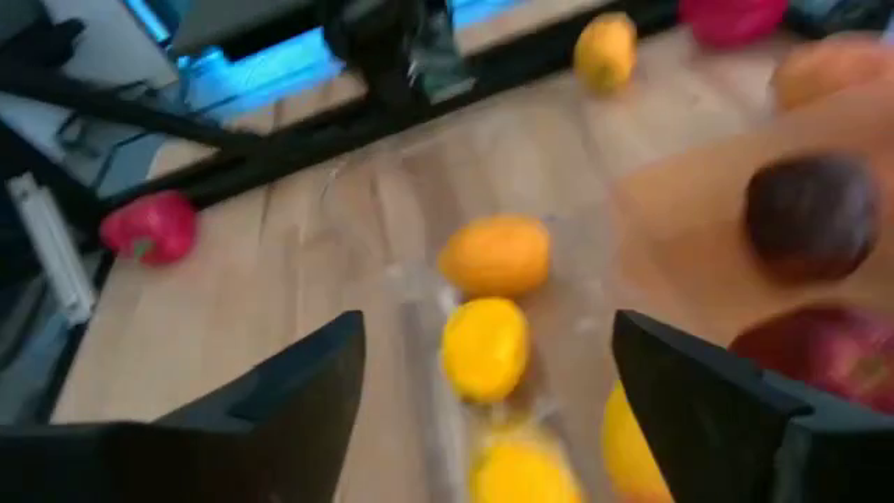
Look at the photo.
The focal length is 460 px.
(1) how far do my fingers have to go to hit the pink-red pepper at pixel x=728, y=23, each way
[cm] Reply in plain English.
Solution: 23.1 centimeters right, 10.7 centimeters up and 35.3 centimeters forward in the hand's frame.
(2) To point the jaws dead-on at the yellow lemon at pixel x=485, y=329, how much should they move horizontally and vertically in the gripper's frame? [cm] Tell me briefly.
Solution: Move 0.7 centimeters right and 7.8 centimeters down.
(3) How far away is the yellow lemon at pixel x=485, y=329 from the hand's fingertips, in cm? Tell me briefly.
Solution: 15.8 centimeters.
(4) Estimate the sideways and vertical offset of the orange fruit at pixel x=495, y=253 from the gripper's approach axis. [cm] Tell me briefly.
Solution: The gripper should go 1.4 centimeters right and 4.6 centimeters down.
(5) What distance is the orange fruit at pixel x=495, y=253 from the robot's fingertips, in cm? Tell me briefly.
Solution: Looks like 18.5 centimeters.
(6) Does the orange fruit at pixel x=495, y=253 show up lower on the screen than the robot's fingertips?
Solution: No.
